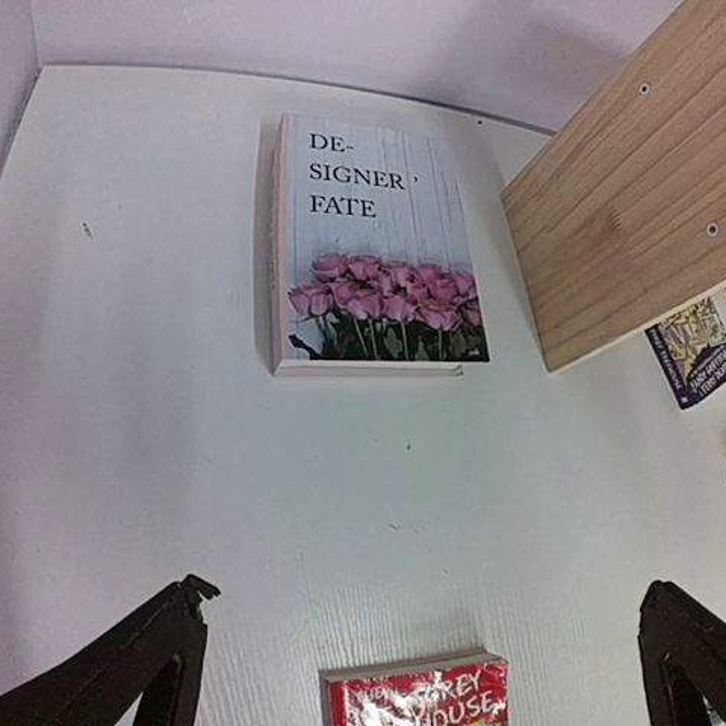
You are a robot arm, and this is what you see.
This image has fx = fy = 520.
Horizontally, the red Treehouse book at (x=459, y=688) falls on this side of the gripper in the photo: right
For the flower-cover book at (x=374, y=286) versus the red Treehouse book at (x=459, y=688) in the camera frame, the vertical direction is up.
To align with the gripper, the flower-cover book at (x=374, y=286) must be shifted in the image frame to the right.
